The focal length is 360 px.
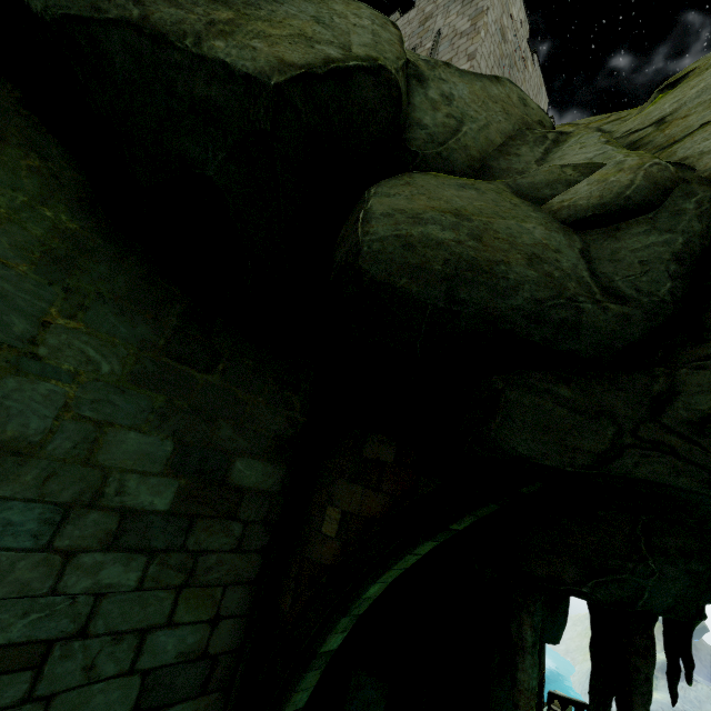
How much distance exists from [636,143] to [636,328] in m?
2.72

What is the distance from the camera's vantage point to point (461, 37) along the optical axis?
10.8 metres

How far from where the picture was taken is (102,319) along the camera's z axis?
3.98m

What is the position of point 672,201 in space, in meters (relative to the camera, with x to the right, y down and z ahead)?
(2.99, -1.45, 3.35)

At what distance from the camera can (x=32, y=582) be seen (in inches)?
138

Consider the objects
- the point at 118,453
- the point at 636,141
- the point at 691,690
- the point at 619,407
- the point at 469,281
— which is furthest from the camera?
the point at 691,690

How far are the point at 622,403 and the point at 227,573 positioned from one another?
539 cm

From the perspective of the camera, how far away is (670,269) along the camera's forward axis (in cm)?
327

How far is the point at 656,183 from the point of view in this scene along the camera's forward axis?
3357 millimetres

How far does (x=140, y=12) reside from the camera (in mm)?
2844

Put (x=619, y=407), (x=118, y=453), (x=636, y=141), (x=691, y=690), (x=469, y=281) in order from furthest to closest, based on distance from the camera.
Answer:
(x=691, y=690) → (x=636, y=141) → (x=118, y=453) → (x=619, y=407) → (x=469, y=281)

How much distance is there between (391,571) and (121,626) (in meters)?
3.23

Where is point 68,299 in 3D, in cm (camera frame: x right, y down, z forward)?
(-303, -59, 376)

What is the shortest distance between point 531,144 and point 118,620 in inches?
295

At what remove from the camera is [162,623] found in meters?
4.39

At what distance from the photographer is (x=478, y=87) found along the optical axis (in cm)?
450

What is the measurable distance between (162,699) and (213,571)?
142 centimetres

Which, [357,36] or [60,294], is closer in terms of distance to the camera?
[357,36]

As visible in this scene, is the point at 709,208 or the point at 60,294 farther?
the point at 60,294

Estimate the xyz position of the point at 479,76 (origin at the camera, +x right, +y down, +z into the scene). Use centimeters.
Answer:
(158, -356, 453)

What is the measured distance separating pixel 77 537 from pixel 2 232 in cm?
315

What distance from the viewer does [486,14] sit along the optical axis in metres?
10.5

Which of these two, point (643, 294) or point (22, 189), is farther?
point (22, 189)
